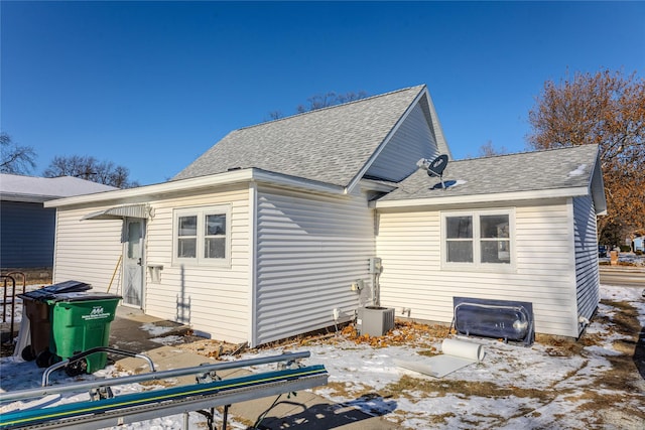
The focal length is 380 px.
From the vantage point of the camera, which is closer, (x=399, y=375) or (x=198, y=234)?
(x=399, y=375)

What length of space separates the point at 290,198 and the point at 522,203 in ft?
15.8

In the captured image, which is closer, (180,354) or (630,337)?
(180,354)

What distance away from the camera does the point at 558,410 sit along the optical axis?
4.41 meters

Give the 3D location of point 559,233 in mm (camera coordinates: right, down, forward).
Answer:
(4679, 358, 7586)

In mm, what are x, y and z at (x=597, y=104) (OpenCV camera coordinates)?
(20722, -8365, 29031)

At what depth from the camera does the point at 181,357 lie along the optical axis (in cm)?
611

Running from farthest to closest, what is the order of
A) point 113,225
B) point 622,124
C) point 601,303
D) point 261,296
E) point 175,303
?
1. point 622,124
2. point 601,303
3. point 113,225
4. point 175,303
5. point 261,296

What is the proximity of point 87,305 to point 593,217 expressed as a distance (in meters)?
13.4

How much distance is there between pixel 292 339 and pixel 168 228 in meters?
3.79

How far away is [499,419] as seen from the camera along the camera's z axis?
416 centimetres

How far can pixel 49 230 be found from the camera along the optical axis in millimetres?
18453

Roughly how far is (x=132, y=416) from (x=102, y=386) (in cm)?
33

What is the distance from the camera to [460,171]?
33.9 feet

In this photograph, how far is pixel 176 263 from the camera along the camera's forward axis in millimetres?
8461

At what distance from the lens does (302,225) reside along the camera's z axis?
8.00 meters

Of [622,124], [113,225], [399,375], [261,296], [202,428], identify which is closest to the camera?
[202,428]

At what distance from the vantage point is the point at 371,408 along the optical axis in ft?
14.6

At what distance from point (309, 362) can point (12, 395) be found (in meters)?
4.33

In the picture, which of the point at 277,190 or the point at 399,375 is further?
the point at 277,190

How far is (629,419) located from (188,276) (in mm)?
7420

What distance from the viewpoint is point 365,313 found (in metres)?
8.32

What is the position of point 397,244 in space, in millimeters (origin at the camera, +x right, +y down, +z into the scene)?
(1900, 739, 9734)
